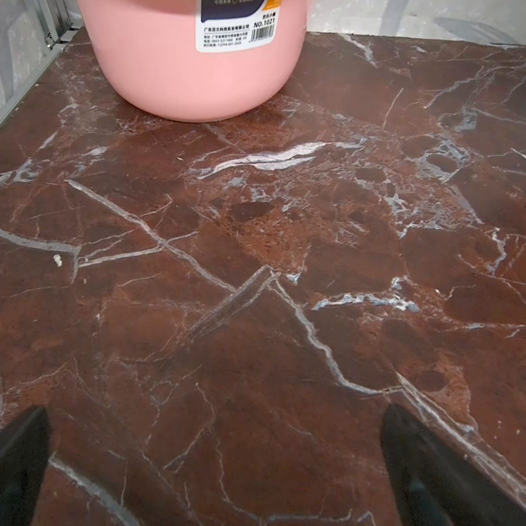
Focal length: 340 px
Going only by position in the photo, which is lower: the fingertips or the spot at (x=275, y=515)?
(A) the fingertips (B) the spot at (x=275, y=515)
B
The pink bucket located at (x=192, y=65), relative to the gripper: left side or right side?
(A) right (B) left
B
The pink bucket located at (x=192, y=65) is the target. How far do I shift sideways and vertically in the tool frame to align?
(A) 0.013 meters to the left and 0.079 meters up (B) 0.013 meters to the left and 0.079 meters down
A
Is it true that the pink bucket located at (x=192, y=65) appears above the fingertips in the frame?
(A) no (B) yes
B
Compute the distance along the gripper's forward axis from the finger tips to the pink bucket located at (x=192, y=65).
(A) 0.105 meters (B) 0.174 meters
B
